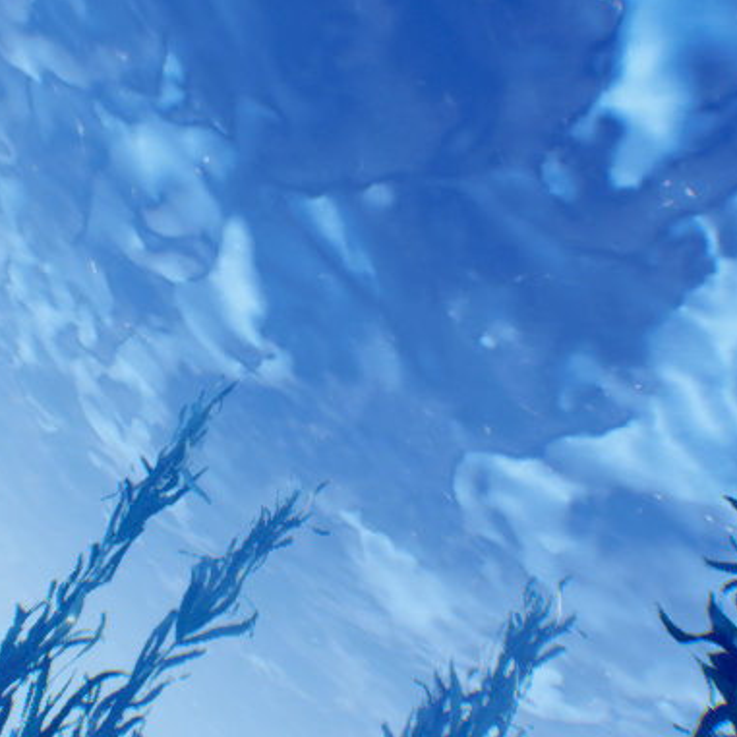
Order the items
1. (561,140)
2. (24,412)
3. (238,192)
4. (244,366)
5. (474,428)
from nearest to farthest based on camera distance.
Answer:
(561,140)
(238,192)
(474,428)
(244,366)
(24,412)

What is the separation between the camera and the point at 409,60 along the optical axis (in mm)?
8638

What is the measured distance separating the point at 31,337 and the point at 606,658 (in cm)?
1785

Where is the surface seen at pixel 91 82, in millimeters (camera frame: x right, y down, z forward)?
(-5405, -5605, 11086)

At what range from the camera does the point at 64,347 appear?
1780 centimetres

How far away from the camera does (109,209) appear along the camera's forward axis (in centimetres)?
1316

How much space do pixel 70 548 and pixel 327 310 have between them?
79.1ft

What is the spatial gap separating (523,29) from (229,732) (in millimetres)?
38541

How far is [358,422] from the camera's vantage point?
46.3 ft

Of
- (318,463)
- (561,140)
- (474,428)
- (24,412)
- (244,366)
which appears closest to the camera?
(561,140)

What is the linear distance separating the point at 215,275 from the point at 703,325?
8900mm

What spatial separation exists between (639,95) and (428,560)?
11846mm

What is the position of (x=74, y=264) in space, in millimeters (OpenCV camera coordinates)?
(-7618, -2707, 14978)

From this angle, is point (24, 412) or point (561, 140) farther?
point (24, 412)

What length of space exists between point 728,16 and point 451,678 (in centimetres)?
808

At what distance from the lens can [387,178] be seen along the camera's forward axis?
996 cm

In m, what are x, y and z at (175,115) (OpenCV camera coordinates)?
(-3.61, -4.73, 10.81)

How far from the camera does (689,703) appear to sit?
1531 centimetres

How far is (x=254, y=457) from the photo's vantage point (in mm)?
16929

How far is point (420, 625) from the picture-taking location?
18.6 m

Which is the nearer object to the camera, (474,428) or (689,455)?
(689,455)

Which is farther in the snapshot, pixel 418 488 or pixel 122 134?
pixel 418 488

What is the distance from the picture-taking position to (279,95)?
975 cm
